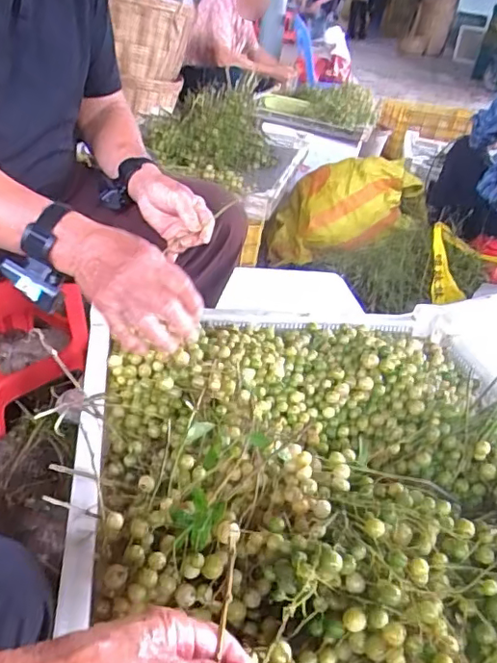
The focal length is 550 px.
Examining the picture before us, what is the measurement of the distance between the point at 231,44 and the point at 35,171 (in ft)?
6.40

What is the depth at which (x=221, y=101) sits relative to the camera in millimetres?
1688

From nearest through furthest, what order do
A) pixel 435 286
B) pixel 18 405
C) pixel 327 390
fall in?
1. pixel 327 390
2. pixel 18 405
3. pixel 435 286

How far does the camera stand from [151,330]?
21.92 inches

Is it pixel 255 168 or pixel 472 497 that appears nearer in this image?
pixel 472 497

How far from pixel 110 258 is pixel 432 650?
441 millimetres

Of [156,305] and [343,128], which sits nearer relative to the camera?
[156,305]

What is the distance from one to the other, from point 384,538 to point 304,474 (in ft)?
0.36

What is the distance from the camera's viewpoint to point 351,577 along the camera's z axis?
0.43 metres

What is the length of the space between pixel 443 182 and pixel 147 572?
206.1 centimetres

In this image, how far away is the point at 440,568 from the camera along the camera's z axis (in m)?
0.45

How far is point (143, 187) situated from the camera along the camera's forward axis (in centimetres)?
84.9

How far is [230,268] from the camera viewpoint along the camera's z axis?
3.147 feet

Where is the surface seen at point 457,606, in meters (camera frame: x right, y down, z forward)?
(0.168, 0.221, 0.441)

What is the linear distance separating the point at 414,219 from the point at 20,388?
4.513ft

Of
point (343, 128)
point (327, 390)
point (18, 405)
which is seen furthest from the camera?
point (343, 128)

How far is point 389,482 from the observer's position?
1.867 ft

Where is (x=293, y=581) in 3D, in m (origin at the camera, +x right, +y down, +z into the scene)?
(0.034, 0.191, 0.418)

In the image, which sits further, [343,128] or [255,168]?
[343,128]

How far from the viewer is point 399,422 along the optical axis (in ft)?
2.23

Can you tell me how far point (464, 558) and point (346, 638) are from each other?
129mm

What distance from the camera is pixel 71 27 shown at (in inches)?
32.81

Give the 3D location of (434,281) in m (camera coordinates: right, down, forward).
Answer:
(0.503, -0.135, 1.494)
